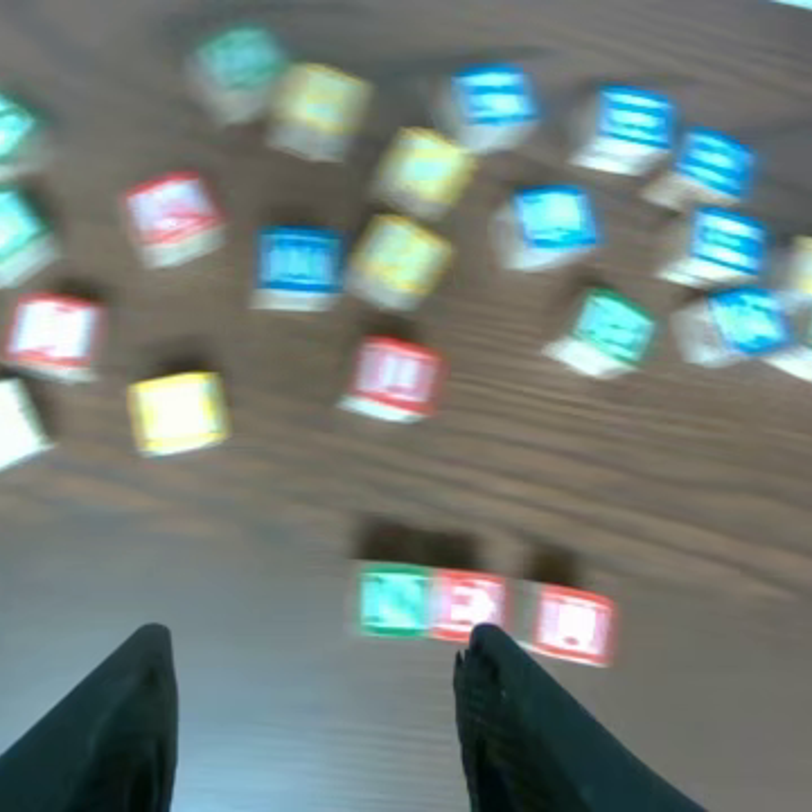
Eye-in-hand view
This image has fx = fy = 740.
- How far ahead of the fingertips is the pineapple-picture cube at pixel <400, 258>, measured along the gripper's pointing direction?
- 26.6 cm
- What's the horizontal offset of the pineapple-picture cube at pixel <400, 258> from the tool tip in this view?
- Right: 4.1 cm
